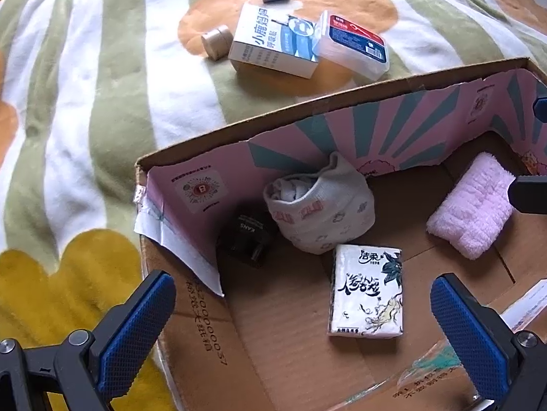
[request] Robot gripper fingers open to 3.1 cm: is the white bundled cloth at pixel x=324, y=209 too wide to fit between them? Answer yes or no.
[reply] Yes
[request] Compared to the box at pixel x=274, y=40, is the white bundled cloth at pixel x=324, y=209 down or up on screen?
[reply] Down
